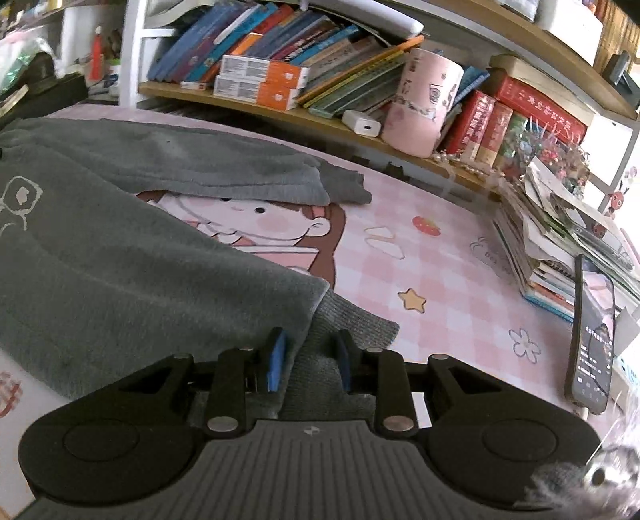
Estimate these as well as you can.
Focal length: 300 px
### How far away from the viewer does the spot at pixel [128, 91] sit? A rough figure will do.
0.43m

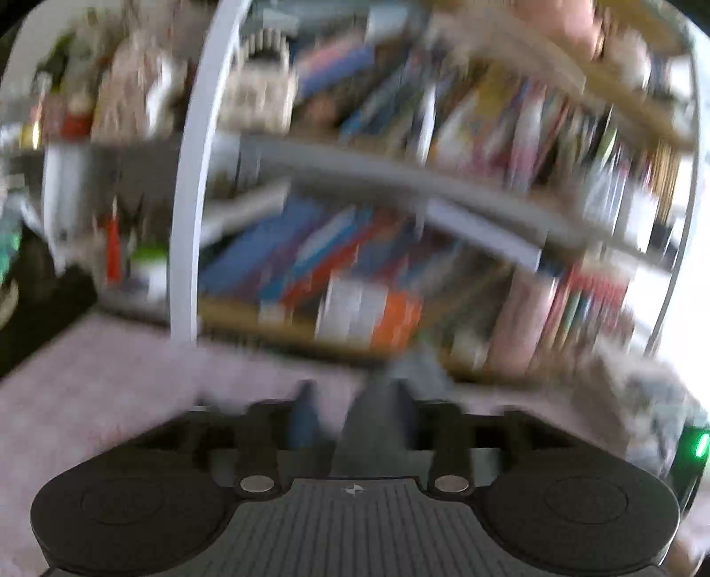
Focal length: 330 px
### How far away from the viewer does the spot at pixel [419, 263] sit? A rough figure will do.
0.52m

